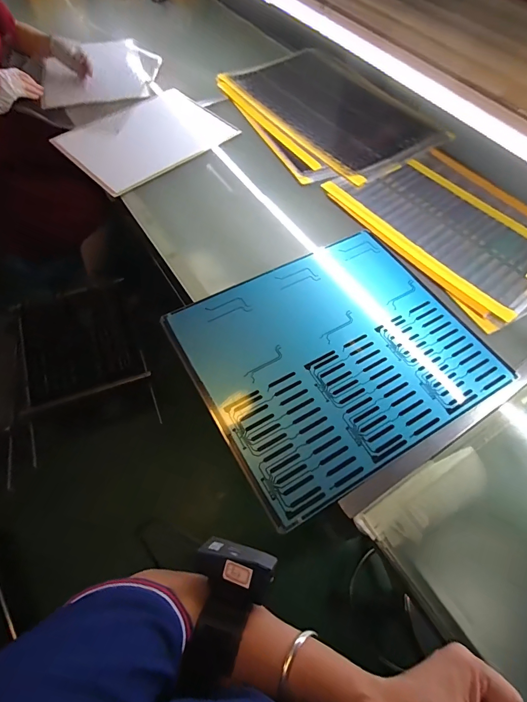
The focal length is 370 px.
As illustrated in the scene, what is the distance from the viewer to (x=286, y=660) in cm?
27.8

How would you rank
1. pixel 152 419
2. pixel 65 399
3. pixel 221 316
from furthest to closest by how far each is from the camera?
pixel 152 419 → pixel 65 399 → pixel 221 316

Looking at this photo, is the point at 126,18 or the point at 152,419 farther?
the point at 126,18

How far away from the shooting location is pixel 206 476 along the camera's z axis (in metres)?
1.368

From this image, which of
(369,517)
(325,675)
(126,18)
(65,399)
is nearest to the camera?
(325,675)

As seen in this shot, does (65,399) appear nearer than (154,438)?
Yes

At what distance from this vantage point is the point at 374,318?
728mm

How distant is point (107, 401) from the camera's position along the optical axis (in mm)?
1321

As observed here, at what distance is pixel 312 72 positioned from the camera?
120.1 centimetres

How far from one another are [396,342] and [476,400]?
16.7 centimetres

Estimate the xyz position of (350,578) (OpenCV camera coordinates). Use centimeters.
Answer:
(26.2, 68.5, 109.9)

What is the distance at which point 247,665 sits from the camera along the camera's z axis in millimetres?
278

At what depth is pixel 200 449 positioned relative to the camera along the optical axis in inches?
54.79

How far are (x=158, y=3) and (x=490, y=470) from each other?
7.063 feet

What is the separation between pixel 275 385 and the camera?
2.106 feet

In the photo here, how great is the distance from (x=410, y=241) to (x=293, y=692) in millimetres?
803

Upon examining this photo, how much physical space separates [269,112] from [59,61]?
0.658 m

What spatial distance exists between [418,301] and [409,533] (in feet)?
1.433

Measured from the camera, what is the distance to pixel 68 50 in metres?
1.127

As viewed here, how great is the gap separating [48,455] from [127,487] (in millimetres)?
288

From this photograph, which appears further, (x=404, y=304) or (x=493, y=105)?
(x=404, y=304)

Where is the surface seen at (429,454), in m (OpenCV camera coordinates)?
(0.267, 0.167, 0.591)

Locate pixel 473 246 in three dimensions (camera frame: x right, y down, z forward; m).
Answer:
(0.474, -0.236, 0.847)
